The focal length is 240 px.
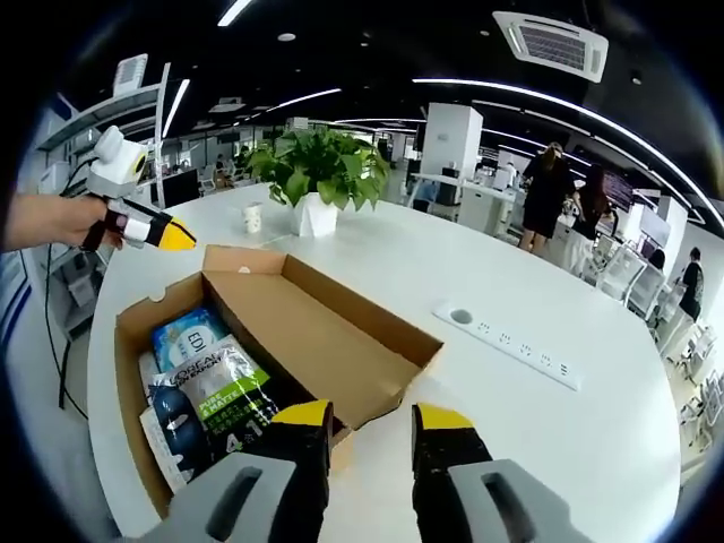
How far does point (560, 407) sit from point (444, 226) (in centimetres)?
75.0

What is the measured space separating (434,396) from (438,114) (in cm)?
609.2

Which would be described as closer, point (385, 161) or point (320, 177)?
point (320, 177)

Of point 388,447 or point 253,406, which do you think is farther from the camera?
point 388,447

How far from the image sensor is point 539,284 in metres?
0.543

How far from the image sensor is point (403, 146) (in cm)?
554.4

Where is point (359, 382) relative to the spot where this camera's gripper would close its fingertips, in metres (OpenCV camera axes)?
(-0.021, 0.024, 0.068)

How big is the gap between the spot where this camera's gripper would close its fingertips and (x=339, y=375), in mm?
79

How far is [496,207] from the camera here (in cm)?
272.9

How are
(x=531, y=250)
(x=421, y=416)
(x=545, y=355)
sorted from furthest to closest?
1. (x=531, y=250)
2. (x=545, y=355)
3. (x=421, y=416)

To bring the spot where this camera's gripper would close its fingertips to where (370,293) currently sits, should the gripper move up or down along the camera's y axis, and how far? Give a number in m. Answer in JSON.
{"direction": "up", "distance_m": 0.051}

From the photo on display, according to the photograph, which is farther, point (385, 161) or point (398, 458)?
point (385, 161)

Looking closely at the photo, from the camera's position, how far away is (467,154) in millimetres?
4632

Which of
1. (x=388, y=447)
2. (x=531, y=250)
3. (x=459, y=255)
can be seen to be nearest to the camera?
(x=388, y=447)

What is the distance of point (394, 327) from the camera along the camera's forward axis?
0.957ft

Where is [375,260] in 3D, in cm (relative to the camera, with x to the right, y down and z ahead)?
(1.0, -7.0, 54.6)

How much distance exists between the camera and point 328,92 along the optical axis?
3.985 meters

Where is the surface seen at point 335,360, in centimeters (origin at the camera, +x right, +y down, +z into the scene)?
(-3.3, 6.5, 21.7)

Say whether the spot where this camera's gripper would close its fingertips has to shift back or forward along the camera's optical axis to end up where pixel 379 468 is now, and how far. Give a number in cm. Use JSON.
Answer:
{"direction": "forward", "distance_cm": 5.5}

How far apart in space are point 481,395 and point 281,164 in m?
0.617

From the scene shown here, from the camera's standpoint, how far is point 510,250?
742 millimetres

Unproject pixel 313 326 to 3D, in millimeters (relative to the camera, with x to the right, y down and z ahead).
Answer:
(-66, 40, 270)

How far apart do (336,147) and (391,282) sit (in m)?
0.352

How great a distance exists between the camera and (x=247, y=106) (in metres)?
4.158

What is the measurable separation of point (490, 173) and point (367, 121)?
3603mm

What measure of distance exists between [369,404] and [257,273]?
0.292m

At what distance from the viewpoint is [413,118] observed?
4.894m
